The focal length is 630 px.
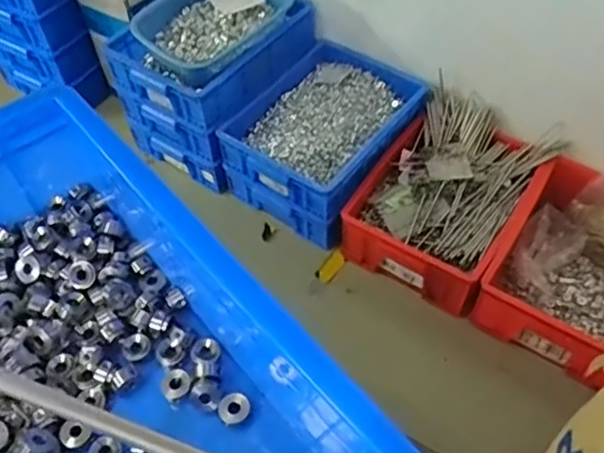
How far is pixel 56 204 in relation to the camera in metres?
0.493

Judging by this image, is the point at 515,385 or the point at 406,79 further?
the point at 406,79

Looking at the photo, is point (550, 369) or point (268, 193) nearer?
point (550, 369)

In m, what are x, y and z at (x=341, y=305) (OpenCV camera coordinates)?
(0.091, 0.180, 1.434)

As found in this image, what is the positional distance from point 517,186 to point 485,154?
20.5 centimetres

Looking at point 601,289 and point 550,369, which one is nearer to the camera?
point 550,369

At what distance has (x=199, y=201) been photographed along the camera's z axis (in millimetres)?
1551

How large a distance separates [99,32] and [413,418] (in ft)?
4.057

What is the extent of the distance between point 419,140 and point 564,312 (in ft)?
1.781

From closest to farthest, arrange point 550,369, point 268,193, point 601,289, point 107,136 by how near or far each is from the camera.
1. point 107,136
2. point 550,369
3. point 601,289
4. point 268,193

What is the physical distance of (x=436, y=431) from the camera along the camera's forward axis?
4.577ft

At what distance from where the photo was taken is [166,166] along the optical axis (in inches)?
65.27

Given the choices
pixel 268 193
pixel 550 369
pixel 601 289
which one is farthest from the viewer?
pixel 268 193

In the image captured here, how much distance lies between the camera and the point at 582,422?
0.934m

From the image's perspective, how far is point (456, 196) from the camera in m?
1.383

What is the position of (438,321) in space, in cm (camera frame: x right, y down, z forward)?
(29.2, 20.4, 134.2)

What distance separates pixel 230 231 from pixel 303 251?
0.196 m

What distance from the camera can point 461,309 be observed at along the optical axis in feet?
4.255

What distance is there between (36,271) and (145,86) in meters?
1.109

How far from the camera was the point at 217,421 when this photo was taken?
1.303 ft

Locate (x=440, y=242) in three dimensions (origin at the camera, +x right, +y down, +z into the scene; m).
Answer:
(0.291, 0.034, 1.321)

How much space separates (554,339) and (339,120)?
690 mm

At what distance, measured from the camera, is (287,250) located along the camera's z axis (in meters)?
1.491
